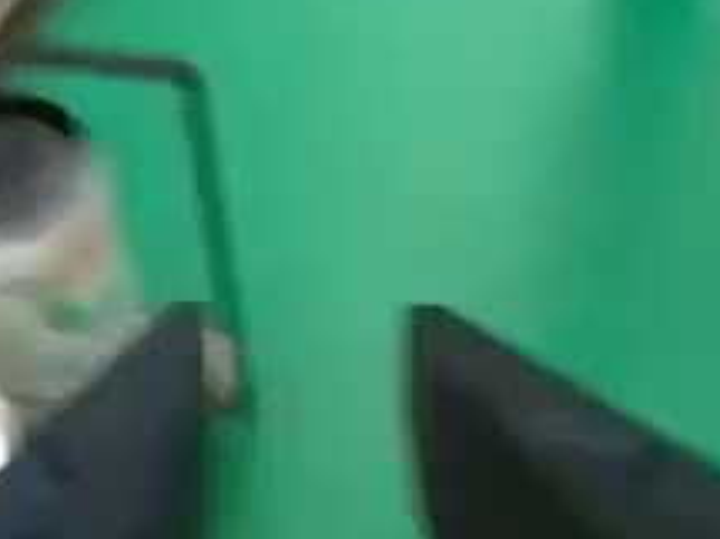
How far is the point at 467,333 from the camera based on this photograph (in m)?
0.102

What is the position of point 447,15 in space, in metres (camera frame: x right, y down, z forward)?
(0.049, -0.149, 0.637)

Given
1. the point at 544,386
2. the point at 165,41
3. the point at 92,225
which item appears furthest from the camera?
the point at 165,41

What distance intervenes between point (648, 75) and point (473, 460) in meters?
0.539

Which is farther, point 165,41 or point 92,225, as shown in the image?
point 165,41

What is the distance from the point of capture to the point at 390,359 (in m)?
0.481

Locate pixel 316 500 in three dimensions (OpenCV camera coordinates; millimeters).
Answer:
(-19, 90, 438)

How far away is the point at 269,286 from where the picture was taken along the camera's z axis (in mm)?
509

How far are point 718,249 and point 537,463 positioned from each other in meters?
0.465

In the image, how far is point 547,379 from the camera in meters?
0.091

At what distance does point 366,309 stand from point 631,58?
221 mm

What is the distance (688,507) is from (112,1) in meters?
0.641

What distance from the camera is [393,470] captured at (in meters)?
0.445

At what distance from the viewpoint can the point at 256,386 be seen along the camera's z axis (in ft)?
1.548

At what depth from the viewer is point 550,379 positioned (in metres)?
0.092

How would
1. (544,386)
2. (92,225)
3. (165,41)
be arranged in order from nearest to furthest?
(544,386)
(92,225)
(165,41)

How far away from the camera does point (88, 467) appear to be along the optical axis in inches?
2.77

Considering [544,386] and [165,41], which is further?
[165,41]

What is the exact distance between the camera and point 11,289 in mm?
265

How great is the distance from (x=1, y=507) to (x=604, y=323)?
44.4cm

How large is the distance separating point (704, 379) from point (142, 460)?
42.9 cm

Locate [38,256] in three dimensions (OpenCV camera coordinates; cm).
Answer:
(-7.9, -0.3, 26.0)
